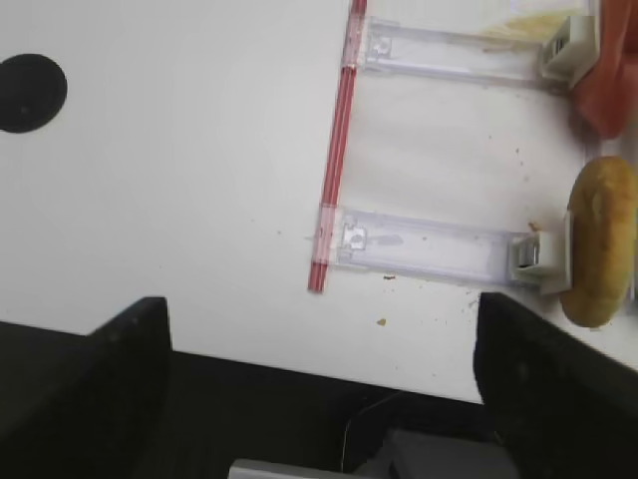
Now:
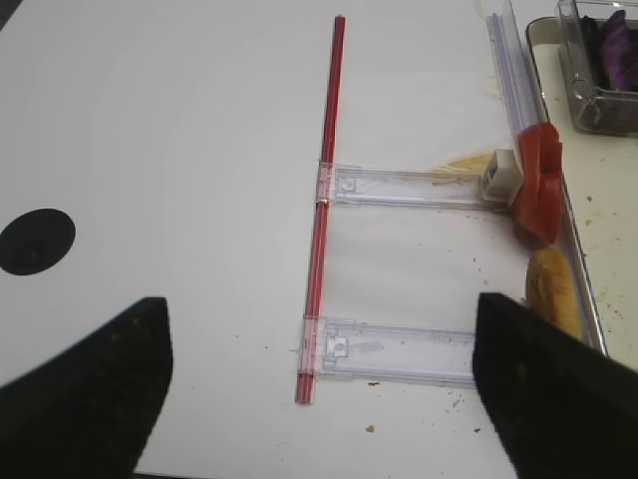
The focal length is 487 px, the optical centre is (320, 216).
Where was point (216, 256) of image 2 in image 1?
[226, 127]
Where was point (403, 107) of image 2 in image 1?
out of view
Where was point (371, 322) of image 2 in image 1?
[393, 214]
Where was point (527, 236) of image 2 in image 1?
[584, 124]
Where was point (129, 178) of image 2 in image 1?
[122, 20]
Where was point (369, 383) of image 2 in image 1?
[384, 277]
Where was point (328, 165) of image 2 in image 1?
[360, 17]
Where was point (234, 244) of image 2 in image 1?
[246, 114]
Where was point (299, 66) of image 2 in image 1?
out of view
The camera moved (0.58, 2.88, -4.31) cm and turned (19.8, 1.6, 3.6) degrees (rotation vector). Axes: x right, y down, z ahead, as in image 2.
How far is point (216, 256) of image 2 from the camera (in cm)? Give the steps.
Same point in image 1: (226, 127)
Lens distortion: small
Corrected for the turn = (226, 127) rotated by (-19.8, -1.6, -3.6) degrees = (212, 303)
Disparity in y = 303 - 256 = 47 px
Pixels from centre = 303 - 216 = 87 px
Depth = (focal length * move down - pixels from centre * move ahead) / disparity = (487 * 2.88 - 87 * (-4.31)) / 47 = (1402.56 - (-374.97)) / 47 = 1777.53 / 47 = 37.8 cm
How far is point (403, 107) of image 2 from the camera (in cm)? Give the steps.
Same point in image 1: out of view, so can't triangulate
Depth by eye ≈ 45.4 cm
